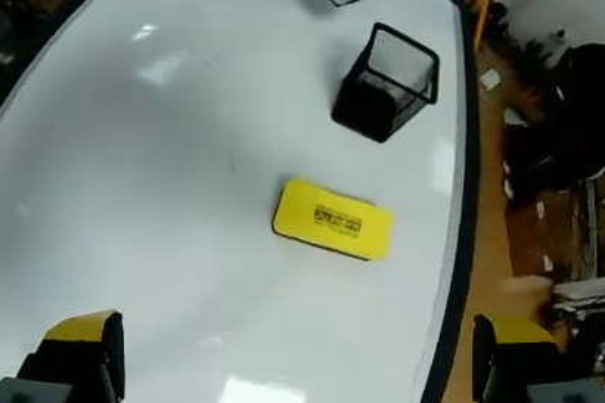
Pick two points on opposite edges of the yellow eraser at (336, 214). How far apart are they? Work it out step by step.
Physical size ≈ 5.0 cm
Edges: (326, 247), (343, 196)
Size in pixels = √((343 - 326)² + (247 - 196)²) = 54 px
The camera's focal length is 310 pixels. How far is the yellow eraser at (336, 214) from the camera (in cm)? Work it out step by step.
Distance from the camera = focal length · physical size / size in pixels = 310 · 5.0 / 54 = 28.7 cm
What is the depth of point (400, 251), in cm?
31.4
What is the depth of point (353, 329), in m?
0.276
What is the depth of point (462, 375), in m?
1.058
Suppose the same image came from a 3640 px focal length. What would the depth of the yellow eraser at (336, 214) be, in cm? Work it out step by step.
Distance from the camera = focal length · physical size / size in pixels = 3640 · 5.0 / 54 = 337.0 cm
